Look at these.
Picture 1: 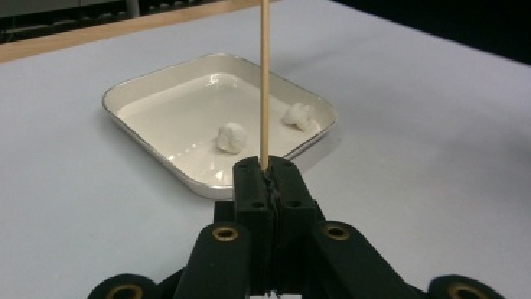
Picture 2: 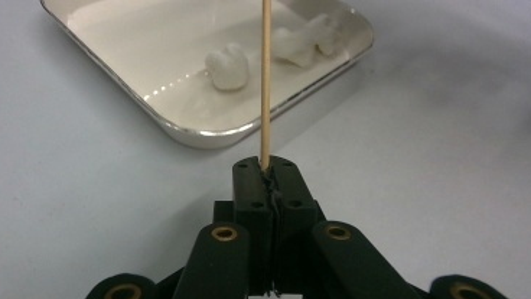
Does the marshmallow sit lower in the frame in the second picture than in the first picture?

No.

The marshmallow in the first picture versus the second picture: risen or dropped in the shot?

Dropped.

